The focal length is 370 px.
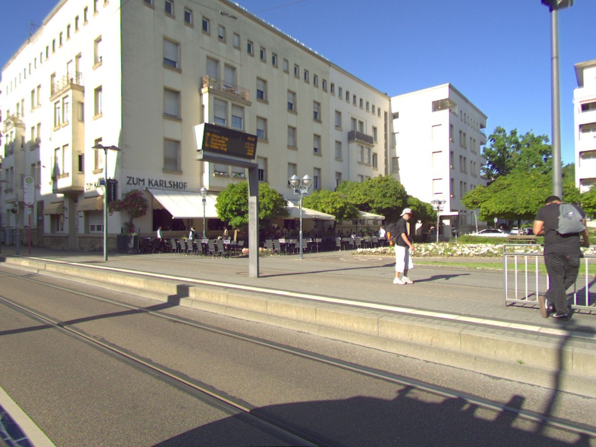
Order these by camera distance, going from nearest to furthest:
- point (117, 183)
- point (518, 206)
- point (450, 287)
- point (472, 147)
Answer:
point (450, 287), point (117, 183), point (518, 206), point (472, 147)

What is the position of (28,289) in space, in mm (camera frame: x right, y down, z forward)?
(-7005, 1673, 9443)

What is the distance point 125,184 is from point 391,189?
2126 cm

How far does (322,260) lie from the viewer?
17.2 metres

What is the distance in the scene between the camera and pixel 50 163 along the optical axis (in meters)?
29.6

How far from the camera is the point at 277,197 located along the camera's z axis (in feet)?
69.7

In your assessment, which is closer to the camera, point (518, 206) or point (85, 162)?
point (85, 162)

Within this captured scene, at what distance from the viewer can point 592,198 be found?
26861mm

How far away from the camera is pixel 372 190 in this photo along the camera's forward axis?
33.6 meters

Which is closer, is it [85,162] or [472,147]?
[85,162]

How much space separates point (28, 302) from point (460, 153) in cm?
5029

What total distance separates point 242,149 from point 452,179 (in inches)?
1686

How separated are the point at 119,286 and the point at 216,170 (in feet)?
60.5

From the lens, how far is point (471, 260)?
52.4ft

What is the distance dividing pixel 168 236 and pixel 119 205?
3.92 meters

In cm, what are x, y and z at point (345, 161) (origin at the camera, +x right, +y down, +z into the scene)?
(523, -669, 4139)

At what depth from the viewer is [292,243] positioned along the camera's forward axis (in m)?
20.7

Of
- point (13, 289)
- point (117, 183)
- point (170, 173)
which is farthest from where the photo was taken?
point (170, 173)

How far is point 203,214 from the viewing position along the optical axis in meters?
22.9

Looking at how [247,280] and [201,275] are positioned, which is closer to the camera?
[247,280]

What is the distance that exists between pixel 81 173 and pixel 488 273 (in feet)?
92.5

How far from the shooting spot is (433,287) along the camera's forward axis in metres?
7.92

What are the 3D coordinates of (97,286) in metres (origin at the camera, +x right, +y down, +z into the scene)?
(-5.28, 1.60, 9.63)
